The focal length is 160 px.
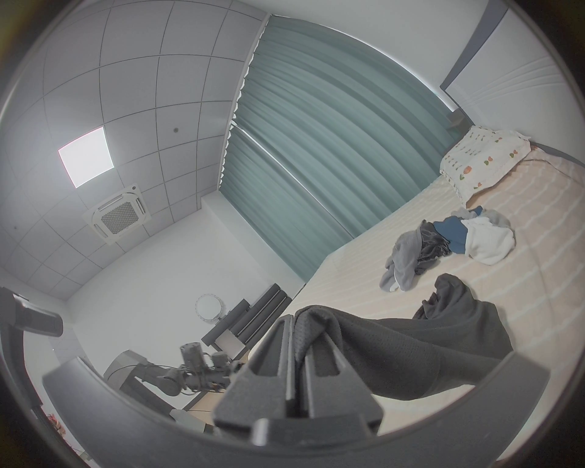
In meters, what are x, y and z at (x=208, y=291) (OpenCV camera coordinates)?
(-1.564, 1.059, 2.652)

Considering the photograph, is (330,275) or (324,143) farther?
(324,143)

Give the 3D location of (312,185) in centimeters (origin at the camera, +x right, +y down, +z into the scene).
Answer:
(26.2, -62.2, 195.1)

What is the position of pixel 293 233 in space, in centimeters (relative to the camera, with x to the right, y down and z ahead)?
(3.3, -1.2, 263.4)

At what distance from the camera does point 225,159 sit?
266.2 centimetres

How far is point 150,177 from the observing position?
171.3cm

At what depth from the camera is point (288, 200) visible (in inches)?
91.21

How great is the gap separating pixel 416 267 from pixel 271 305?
8.747ft

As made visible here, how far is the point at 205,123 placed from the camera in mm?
1785

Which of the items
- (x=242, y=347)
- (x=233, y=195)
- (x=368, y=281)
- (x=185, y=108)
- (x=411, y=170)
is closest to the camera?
(x=368, y=281)

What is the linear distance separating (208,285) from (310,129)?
3.006 m

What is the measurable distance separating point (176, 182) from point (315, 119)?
7.692 ft

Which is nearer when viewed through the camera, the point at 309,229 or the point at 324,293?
the point at 324,293

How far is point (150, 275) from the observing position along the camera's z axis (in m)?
2.286

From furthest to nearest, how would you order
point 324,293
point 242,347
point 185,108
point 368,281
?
point 242,347
point 185,108
point 324,293
point 368,281

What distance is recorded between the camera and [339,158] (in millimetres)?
1568

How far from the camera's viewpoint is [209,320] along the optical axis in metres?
2.412

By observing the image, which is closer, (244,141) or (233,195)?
(244,141)

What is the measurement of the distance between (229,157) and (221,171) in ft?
1.524

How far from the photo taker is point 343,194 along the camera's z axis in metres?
1.766

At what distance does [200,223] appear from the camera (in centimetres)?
315.0

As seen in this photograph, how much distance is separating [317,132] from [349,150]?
1.370 feet

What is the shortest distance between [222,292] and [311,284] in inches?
79.34
